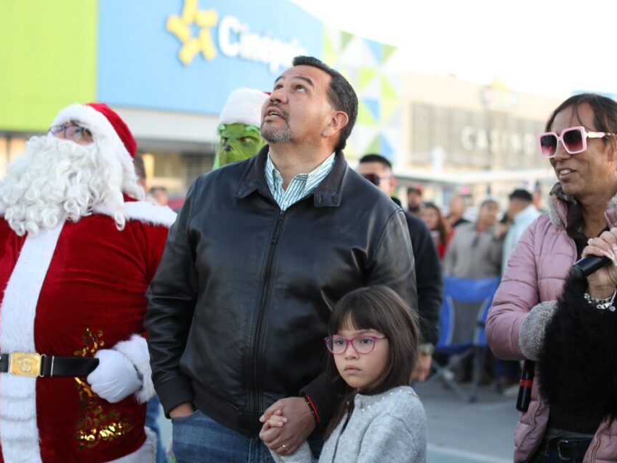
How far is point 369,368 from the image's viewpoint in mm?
2815

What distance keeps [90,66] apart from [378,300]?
20302 mm

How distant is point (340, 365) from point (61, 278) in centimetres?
132

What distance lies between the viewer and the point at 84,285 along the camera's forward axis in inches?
140

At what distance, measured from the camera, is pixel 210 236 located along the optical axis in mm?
3109

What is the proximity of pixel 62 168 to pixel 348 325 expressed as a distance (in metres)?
1.57

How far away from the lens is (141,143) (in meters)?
25.8

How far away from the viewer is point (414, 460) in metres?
2.74

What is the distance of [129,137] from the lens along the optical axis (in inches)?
165

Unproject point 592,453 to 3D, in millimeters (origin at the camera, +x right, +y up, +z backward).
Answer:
(901, -705, -2825)

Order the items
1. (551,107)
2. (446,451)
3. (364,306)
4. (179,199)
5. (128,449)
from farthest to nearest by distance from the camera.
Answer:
1. (551,107)
2. (179,199)
3. (446,451)
4. (128,449)
5. (364,306)

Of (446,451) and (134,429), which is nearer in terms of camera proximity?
(134,429)

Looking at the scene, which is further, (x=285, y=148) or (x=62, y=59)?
(x=62, y=59)

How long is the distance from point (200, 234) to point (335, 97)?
704mm

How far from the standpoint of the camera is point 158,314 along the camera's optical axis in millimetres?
3258

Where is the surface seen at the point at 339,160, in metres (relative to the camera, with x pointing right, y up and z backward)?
(0.11, 0.26, -3.24)

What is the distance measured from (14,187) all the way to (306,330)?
1.53 m

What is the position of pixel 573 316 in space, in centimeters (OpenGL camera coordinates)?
(73, -24, -247)

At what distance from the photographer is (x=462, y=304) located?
8883 mm

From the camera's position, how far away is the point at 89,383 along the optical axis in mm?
3474

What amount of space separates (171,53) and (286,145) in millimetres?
20728

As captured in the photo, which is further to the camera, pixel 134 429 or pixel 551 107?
pixel 551 107

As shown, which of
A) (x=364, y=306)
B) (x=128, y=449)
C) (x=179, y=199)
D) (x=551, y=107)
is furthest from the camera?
(x=551, y=107)
